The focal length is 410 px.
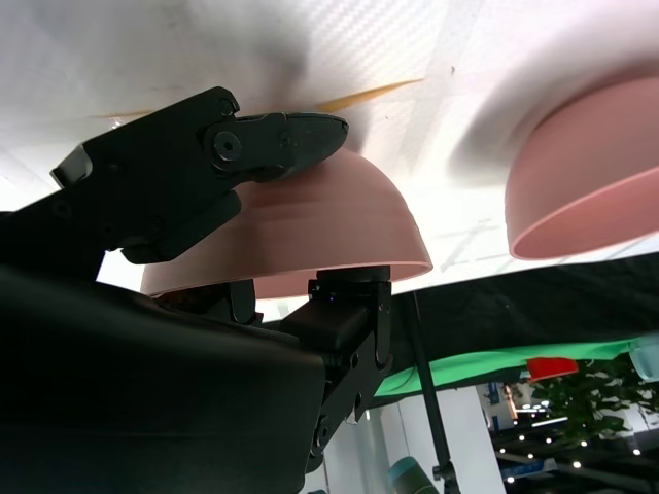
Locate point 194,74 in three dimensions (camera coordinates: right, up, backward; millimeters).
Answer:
(-50, 63, -146)

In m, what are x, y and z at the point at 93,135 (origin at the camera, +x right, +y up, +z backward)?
(-0.096, 0.046, -0.162)

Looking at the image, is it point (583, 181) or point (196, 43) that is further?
point (583, 181)

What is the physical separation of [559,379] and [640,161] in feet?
12.581

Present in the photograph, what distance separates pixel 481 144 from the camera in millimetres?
233

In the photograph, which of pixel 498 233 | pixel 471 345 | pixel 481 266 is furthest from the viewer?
pixel 471 345

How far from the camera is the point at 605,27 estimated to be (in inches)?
6.54

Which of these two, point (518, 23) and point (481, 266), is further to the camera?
point (481, 266)

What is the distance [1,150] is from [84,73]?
5.7cm

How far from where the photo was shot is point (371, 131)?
19.9 centimetres

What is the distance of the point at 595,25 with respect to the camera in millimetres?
164

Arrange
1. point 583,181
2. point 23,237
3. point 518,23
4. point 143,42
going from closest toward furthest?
1. point 23,237
2. point 143,42
3. point 518,23
4. point 583,181

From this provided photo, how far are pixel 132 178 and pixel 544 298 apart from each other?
0.890m

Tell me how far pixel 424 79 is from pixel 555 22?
0.174 feet

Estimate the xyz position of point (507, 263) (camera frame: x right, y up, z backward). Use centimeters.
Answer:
(21.4, -1.8, -49.7)

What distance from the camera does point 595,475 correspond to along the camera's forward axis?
3.972 metres

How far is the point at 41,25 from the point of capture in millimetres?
117

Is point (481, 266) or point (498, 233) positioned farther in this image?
point (481, 266)

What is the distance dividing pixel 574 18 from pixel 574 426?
403.5 centimetres

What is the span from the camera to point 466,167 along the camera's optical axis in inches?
10.05

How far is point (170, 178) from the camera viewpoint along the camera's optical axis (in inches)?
3.15

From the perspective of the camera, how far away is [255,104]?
0.166m

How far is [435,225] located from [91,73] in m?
0.266
